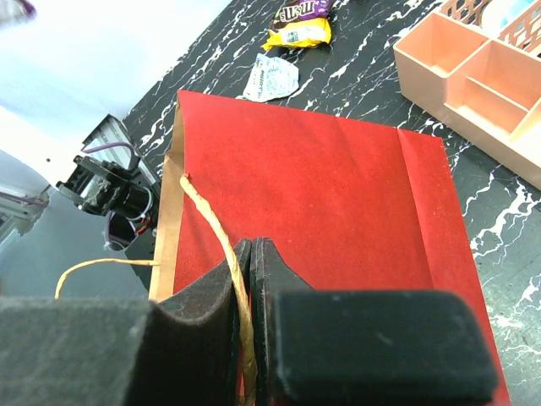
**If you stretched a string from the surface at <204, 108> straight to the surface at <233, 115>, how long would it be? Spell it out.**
Two centimetres.

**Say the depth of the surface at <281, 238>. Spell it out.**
Nineteen centimetres.

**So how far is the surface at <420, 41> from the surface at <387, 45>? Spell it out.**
Eleven centimetres.

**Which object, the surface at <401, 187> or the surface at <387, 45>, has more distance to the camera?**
The surface at <387, 45>.

